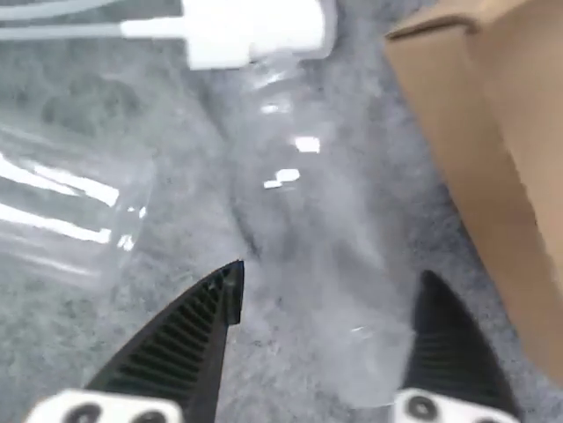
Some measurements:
Q: Looking at this photo, what's the depth of the spot at pixel (399, 344)?
A: The depth is 0.167 metres.
Q: Is the camera closer to the spot at pixel (172, 109) than to the spot at pixel (414, 244)?
A: yes
Q: So how far away from us is the spot at pixel (216, 225) in this picture?
A: 0.147 metres or so.
Q: Tell which is farther away: the spot at pixel (310, 17) or the spot at pixel (431, 192).
A: Probably the spot at pixel (431, 192).
Q: I want to know how far the spot at pixel (414, 244) is from the spot at pixel (310, 17).
A: Around 0.092 metres, point to point.
Q: Depth reading at the spot at pixel (98, 249)?
A: Its depth is about 0.144 metres.
